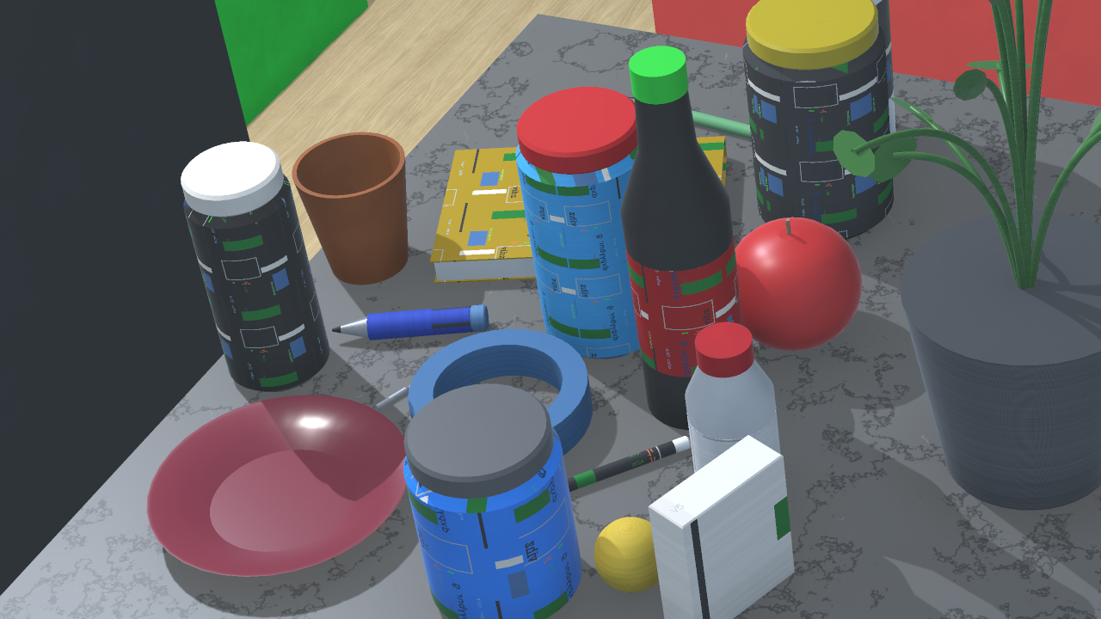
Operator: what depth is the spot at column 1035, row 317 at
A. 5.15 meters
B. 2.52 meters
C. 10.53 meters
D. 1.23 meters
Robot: D
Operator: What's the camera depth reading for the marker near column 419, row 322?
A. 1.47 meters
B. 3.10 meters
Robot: A
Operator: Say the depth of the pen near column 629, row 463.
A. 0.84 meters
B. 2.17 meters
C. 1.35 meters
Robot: C
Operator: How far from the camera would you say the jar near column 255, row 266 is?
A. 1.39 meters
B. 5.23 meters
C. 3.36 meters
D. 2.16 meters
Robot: A
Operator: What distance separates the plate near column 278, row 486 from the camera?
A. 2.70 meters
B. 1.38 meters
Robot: B
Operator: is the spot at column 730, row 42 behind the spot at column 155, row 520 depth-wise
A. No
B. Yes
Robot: B
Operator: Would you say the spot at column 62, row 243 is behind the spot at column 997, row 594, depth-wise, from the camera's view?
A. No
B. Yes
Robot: B
